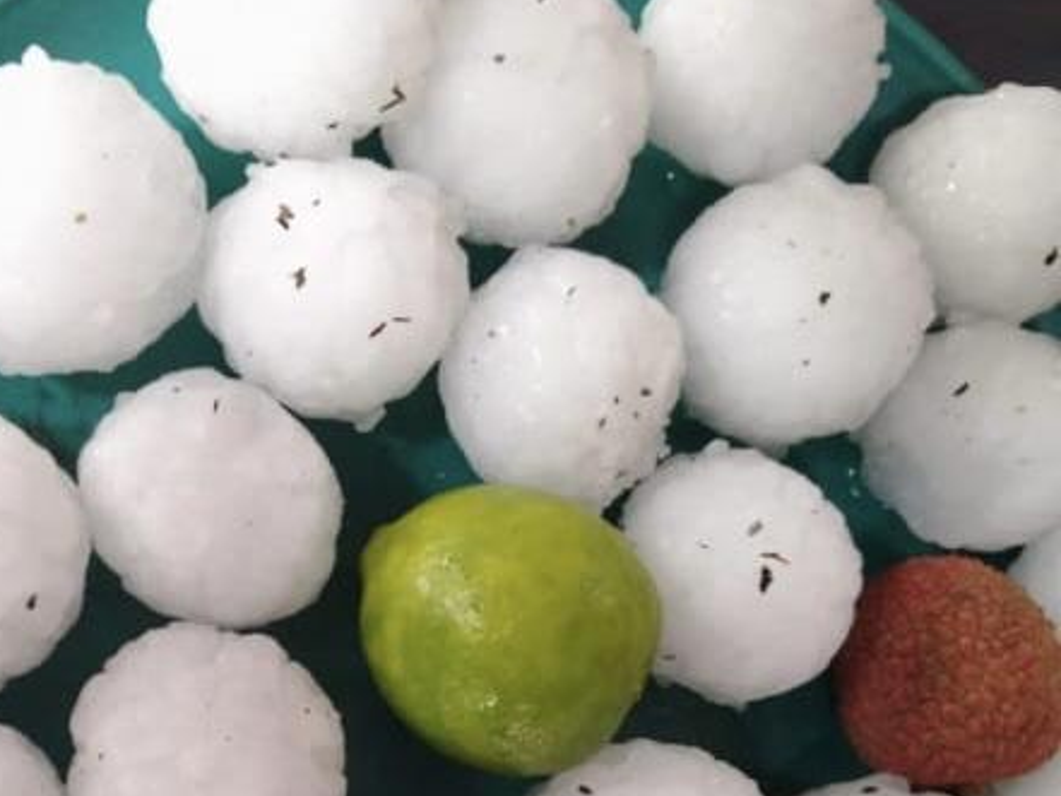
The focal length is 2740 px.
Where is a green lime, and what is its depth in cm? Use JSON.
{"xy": [508, 626], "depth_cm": 40.7}
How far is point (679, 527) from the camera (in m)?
0.440
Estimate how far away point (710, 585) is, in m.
0.436
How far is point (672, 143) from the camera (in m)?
0.461
